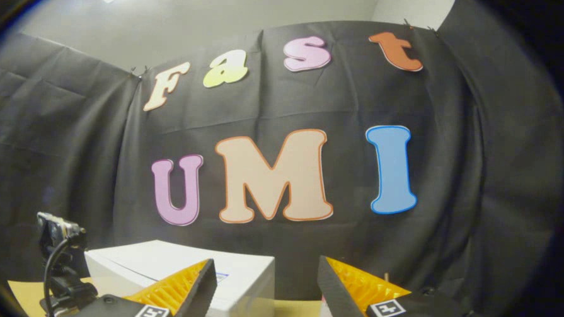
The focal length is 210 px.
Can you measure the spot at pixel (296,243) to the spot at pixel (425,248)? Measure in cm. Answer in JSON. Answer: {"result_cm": 45.4}
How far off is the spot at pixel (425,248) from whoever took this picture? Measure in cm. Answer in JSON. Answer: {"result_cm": 48.2}
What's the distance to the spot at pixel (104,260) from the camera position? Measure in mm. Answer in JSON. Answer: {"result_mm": 270}
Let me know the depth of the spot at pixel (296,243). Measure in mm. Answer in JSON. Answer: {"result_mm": 568}
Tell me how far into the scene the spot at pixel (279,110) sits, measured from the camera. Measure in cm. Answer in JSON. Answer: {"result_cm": 67.9}
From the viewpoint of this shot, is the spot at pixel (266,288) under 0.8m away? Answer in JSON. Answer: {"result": true}
